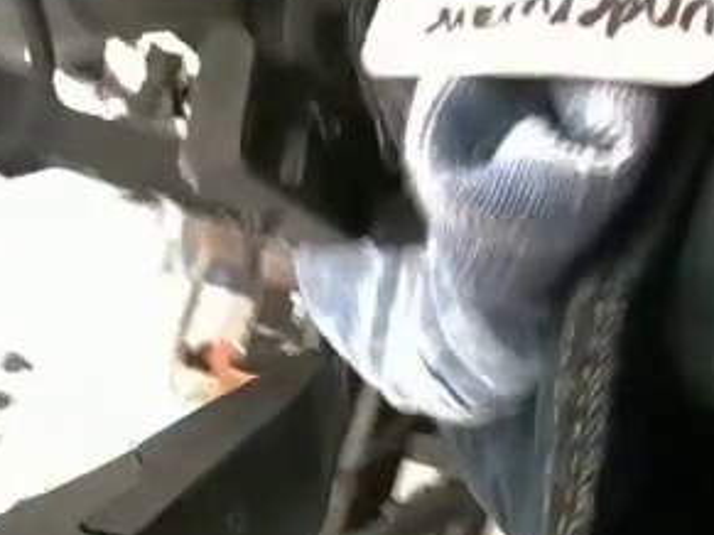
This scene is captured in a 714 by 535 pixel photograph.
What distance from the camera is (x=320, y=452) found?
0.096m

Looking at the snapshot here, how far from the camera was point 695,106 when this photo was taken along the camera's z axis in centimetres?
7.0

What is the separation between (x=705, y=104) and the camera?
0.070 metres

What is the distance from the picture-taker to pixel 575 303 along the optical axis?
7.7cm

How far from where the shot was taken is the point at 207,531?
0.070m

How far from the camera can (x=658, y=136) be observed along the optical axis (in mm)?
71

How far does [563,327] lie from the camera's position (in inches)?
3.11

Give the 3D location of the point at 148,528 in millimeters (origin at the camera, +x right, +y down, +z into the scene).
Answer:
(-15, 20, 63)

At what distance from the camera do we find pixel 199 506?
0.068 meters

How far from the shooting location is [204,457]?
7.5 centimetres
